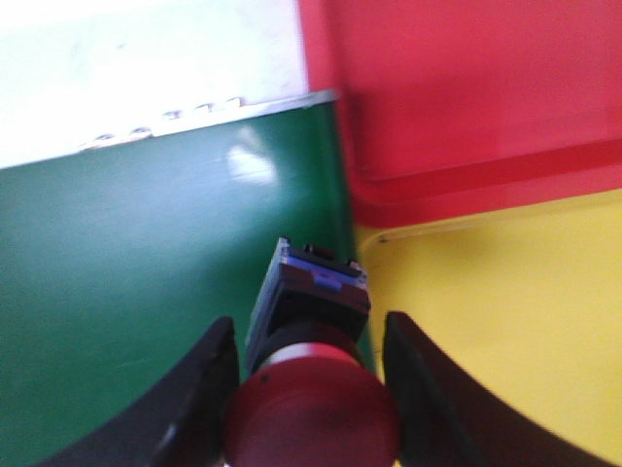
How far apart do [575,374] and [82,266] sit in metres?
0.290

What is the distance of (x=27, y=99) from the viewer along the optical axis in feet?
0.877

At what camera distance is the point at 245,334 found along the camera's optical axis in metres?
0.220

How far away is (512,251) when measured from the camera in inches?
11.41

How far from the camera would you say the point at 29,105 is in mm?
268

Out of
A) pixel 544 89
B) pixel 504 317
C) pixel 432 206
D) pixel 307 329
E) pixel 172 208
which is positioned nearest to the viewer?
pixel 307 329

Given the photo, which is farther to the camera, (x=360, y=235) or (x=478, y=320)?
(x=478, y=320)

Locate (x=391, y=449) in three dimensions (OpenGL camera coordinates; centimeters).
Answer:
(1.5, -4.2, -9.0)

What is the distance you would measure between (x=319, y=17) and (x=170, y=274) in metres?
0.143

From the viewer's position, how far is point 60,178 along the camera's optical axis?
20.6 centimetres

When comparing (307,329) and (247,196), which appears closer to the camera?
(307,329)

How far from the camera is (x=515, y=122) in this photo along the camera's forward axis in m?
0.277

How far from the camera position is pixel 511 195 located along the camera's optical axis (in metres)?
0.254

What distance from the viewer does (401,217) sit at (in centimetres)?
25.3

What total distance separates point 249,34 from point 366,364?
186 mm

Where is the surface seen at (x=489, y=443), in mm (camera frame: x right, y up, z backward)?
(24, -30, -65)

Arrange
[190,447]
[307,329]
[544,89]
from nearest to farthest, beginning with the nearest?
1. [190,447]
2. [307,329]
3. [544,89]

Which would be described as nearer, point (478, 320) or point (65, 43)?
point (65, 43)

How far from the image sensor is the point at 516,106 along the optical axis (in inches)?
10.87

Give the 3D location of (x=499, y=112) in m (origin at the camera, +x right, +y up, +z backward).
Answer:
(0.109, 0.063, -0.276)

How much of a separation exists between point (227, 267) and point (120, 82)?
0.428 ft

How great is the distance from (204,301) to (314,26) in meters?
0.143

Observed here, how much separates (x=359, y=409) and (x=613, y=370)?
28.4 cm
